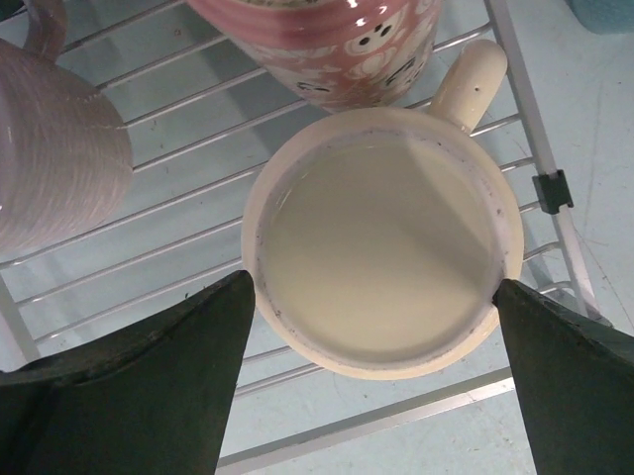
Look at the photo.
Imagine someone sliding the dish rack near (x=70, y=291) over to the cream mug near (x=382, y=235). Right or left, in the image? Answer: Right.
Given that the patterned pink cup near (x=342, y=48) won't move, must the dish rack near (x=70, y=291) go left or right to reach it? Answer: Right.
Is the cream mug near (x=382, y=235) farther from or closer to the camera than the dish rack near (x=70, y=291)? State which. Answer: Closer.
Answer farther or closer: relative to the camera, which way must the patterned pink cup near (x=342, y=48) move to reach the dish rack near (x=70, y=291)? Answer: Farther.
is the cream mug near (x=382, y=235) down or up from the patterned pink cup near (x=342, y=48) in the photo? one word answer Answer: Down.
